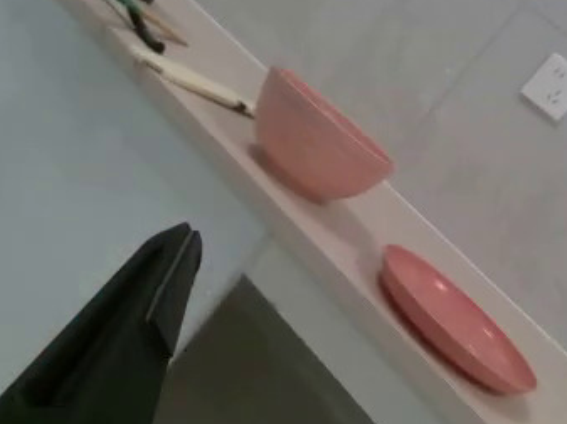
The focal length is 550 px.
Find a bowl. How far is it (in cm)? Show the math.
Position in the image: (317, 138)
Edge pixels: (260, 90), (363, 193)
Size in pixels = sqrt((363 - 260)**2 + (193 - 90)**2) = 146 px
Real size ~ 13.2 cm
Depth = focal length * real size / size in pixels = 550 * 13.2 / 146 = 49.7 cm
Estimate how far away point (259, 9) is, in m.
1.241
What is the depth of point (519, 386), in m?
0.432
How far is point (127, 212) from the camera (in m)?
0.523
